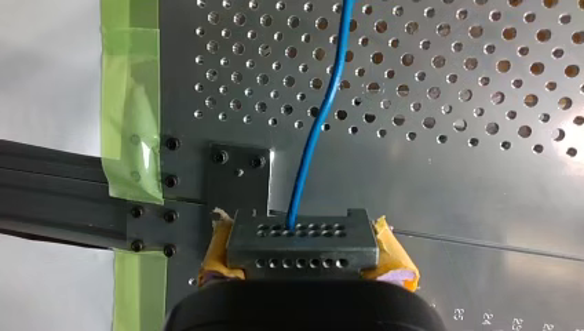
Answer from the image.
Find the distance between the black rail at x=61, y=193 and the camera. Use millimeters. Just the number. 376
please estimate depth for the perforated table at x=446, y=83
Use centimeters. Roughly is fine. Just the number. 28
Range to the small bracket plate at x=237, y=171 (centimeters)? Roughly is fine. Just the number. 32
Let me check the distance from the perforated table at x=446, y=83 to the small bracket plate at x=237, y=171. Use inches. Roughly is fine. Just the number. 6
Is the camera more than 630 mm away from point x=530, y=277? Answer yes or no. No
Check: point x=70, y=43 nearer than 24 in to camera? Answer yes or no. Yes
